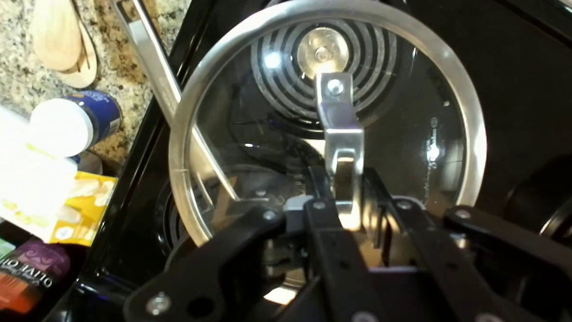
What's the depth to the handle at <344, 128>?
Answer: 158 mm
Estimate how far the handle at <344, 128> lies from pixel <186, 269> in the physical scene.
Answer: 94 mm
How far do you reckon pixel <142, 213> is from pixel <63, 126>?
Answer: 139 mm
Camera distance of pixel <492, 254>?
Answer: 112 mm
